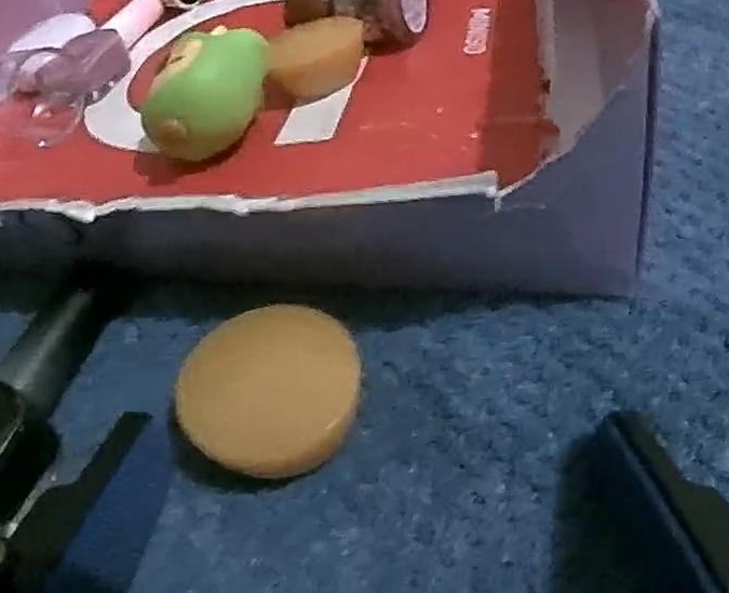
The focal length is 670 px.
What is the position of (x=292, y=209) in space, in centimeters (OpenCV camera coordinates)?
(-1.4, -1.7, 12.6)

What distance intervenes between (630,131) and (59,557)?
0.366 feet

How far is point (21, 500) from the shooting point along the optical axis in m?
0.131

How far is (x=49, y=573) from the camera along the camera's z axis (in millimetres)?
73

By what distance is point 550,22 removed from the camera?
221 millimetres

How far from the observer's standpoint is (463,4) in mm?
245

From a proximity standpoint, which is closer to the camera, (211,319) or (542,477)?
(542,477)

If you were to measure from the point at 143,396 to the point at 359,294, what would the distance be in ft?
0.188

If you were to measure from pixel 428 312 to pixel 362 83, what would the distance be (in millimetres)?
104

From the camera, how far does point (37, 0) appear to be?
0.336 meters

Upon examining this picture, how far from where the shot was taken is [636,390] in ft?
0.413

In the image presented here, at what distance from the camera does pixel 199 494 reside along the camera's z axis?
0.430 feet

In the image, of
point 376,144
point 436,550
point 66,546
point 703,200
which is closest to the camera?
point 66,546

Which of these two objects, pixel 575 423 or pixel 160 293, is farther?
pixel 160 293

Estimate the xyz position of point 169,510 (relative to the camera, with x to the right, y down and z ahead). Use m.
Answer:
(-0.041, 0.045, 0.130)

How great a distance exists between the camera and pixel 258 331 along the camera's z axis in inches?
5.34

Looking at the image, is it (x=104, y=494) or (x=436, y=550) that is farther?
(x=436, y=550)

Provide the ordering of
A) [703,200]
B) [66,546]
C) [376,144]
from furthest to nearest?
[376,144] → [703,200] → [66,546]

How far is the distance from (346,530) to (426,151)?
10.9cm

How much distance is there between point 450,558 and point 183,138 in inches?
5.63

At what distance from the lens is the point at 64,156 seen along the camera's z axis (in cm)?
23.3

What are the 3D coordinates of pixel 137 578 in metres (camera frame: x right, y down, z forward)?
(-0.046, 0.058, 0.120)
